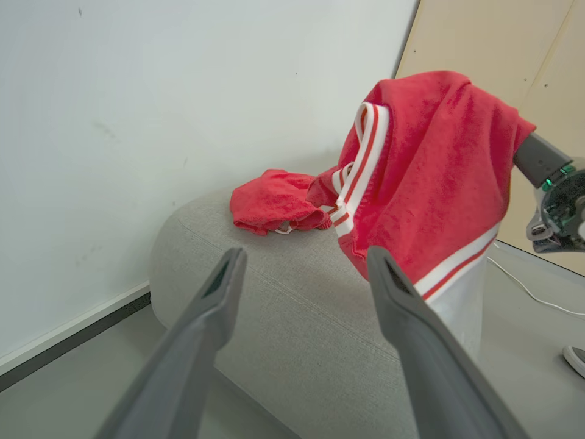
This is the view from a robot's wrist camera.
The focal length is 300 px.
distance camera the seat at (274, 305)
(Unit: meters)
About 0.423 m.
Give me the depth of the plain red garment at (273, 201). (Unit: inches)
About 18.0 in.
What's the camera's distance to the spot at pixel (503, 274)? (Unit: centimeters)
About 125.0 cm.
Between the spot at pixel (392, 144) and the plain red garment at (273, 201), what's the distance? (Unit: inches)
About 10.3 in.
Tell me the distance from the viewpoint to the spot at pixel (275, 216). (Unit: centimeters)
About 44.1 cm.
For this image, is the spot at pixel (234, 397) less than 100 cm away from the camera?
Yes.
